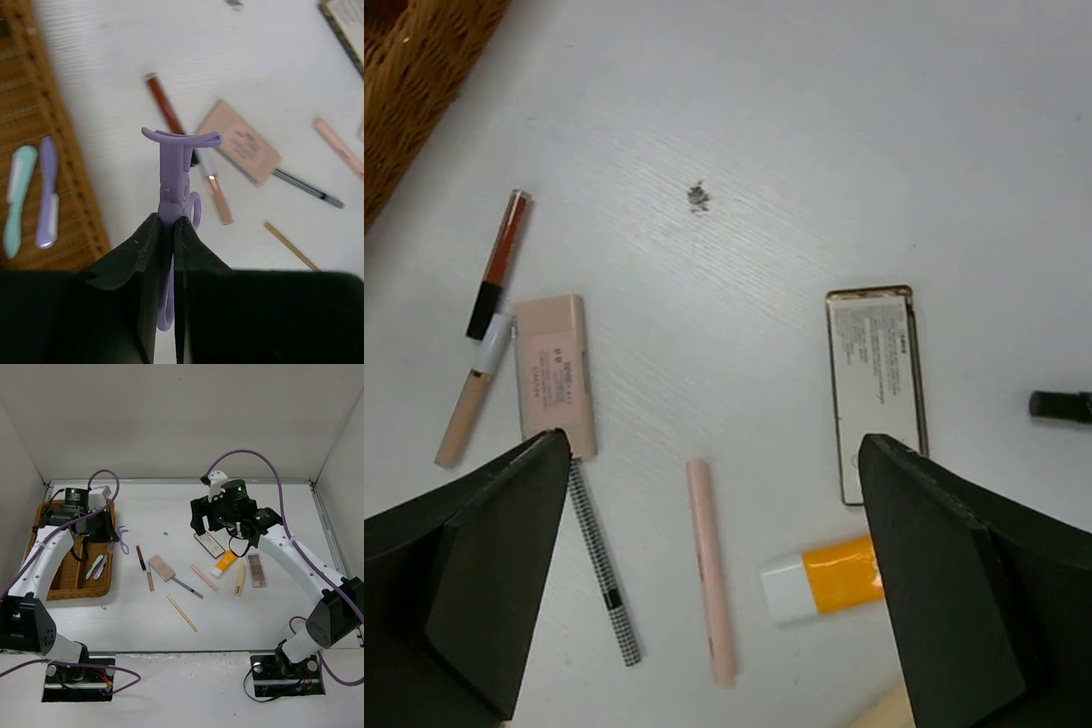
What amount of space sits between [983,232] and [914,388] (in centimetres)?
10.8

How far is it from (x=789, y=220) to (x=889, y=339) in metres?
0.098

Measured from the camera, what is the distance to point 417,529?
0.084 meters

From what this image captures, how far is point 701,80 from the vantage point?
397 mm

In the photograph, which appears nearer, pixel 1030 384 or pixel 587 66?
pixel 1030 384

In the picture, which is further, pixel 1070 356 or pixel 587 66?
pixel 587 66

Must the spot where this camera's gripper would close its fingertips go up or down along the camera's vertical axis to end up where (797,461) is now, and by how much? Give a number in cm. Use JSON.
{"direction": "down", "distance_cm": 3.9}

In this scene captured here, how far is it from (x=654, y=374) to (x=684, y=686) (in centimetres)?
18.8

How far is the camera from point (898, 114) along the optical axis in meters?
0.381

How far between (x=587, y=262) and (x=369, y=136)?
0.155 metres

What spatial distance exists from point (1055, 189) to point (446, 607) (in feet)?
1.303

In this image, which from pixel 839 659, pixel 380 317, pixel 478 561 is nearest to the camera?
pixel 478 561

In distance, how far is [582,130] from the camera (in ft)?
1.313

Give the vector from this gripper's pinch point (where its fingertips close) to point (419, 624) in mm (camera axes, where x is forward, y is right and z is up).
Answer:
(-73, -36, -14)

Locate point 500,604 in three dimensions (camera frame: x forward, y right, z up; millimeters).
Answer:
(105, -40, -43)

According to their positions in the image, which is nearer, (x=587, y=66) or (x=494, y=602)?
(x=494, y=602)

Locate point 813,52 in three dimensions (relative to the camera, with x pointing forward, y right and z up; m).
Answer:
(0.392, 0.056, 0.205)

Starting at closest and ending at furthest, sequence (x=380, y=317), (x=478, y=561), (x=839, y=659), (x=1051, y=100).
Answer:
(x=478, y=561)
(x=839, y=659)
(x=1051, y=100)
(x=380, y=317)

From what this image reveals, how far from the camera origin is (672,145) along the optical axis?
15.46 inches

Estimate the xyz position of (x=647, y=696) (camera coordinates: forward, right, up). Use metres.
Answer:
(0.354, -0.049, -0.199)

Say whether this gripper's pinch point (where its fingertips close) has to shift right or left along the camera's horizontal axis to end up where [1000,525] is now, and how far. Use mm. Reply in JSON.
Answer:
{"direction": "right", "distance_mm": 43}

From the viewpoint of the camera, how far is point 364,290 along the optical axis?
401 mm

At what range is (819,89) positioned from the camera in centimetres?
38.8

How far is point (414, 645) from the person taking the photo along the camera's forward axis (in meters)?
0.076

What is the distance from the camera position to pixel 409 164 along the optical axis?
0.408 metres

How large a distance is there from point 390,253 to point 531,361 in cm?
13.4

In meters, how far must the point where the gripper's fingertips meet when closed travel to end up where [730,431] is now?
0.219
